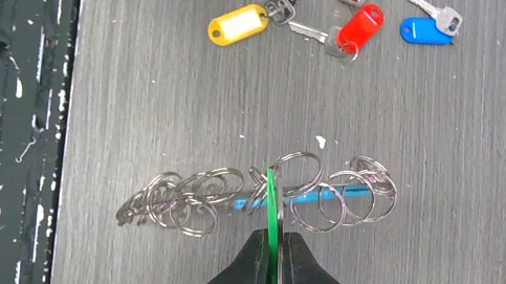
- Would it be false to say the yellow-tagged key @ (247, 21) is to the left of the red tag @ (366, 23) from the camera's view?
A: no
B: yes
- A: no
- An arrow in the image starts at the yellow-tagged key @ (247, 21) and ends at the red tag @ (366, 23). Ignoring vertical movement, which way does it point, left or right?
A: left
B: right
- B: right
